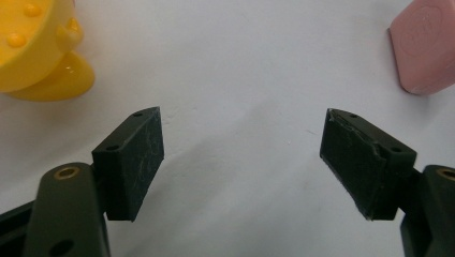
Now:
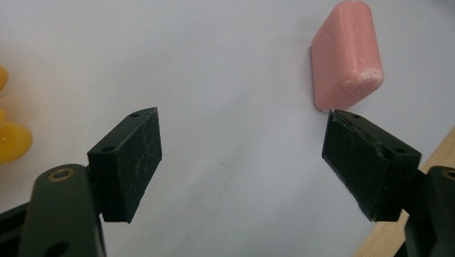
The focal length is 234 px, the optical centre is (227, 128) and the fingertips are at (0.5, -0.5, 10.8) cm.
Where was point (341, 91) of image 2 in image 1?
[453, 62]
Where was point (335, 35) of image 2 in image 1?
[441, 7]
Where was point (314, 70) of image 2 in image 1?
[400, 48]
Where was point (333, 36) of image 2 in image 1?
[437, 8]
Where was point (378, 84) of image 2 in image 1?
out of view
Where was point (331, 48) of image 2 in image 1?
[434, 19]
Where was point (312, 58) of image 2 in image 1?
[393, 38]
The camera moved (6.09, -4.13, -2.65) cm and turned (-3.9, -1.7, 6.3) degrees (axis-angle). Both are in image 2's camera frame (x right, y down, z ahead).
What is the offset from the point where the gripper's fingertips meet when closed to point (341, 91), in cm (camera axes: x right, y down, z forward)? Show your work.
Match in image 1: (453, 62)
Lens distortion: small
Without the rotation = (453, 62) rotated by (3.9, 1.7, -6.3) degrees = (463, 16)
Disparity in x = 463 − 341 = 122 px
Pixels from centre = 463 − 227 = 236 px
Depth = (focal length × move right − pixels from centre × move ahead) ÷ disparity = (234 × 6.09 − 236 × (-2.65)) ÷ 122 = (1425.06 − (-625.4)) ÷ 122 = 2050.46 ÷ 122 = 16.8 cm
Right of the camera = (x − centre x) × depth ÷ focal length = (341 − 227) × 16.8 ÷ 234 = 8.2 cm
Down from the camera = (y − centre y) × depth ÷ focal length = (91 − 128) × 16.8 ÷ 234 = -2.7 cm
Offset = (right, down, depth) − fingertips = (8.2, -2.7, 16.8) − (0.5, -0.5, 10.8) = (7.7, -2.2, 6.0) cm
Between the fingers? no
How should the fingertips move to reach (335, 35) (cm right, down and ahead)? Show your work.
Match in image 1: (441, 7)
Lens distortion: small
Without the rotation = (441, 7) rotated by (3.9, 1.7, -6.3) degrees = (447, -43)
Disparity in x = 447 − 335 = 112 px
Pixels from centre = 447 − 227 = 220 px
Depth = (focal length × move right − pixels from centre × move ahead) ÷ disparity = (234 × 6.09 − 220 × (-2.65)) ÷ 112 = (1425.06 − (-583)) ÷ 112 = 2008.06 ÷ 112 = 17.9 cm
Right of the camera = (x − centre x) × depth ÷ focal length = (335 − 227) × 17.9 ÷ 234 = 8.3 cm
Down from the camera = (y − centre y) × depth ÷ focal length = (35 − 128) × 17.9 ÷ 234 = -7.1 cm
Offset = (right, down, depth) − fingertips = (8.3, -7.1, 17.9) − (0.5, -0.5, 10.8) = (7.8, -6.6, 7.1) cm
Between the fingers? no
